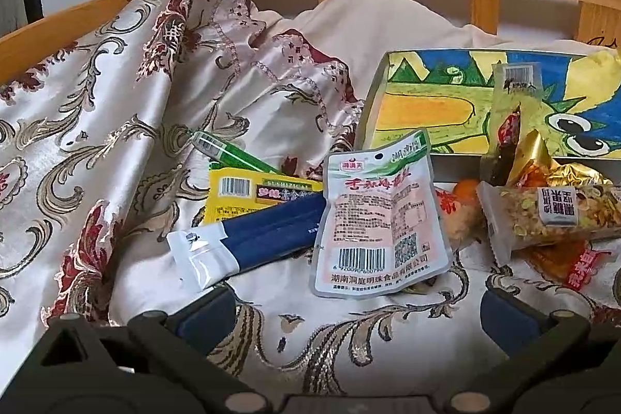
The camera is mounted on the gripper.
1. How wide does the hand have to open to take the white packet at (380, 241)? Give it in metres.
~0.087 m.
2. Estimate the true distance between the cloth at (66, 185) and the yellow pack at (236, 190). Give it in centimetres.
~16.3 cm.
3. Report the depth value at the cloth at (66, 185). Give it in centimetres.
~26.6 cm.
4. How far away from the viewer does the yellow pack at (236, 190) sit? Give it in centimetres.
~29.1 cm.
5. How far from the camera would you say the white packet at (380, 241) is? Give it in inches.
~10.7 in.
